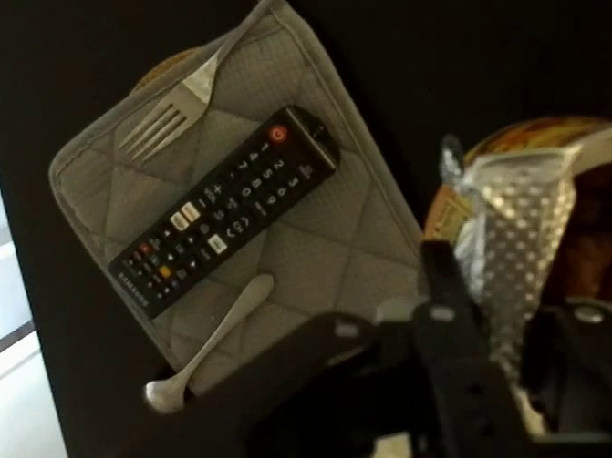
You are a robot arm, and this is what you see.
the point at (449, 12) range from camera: 337 millimetres
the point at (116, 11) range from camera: 407 millimetres
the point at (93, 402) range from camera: 521 millimetres
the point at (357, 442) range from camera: 123 millimetres
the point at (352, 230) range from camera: 378 millimetres
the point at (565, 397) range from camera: 121 millimetres
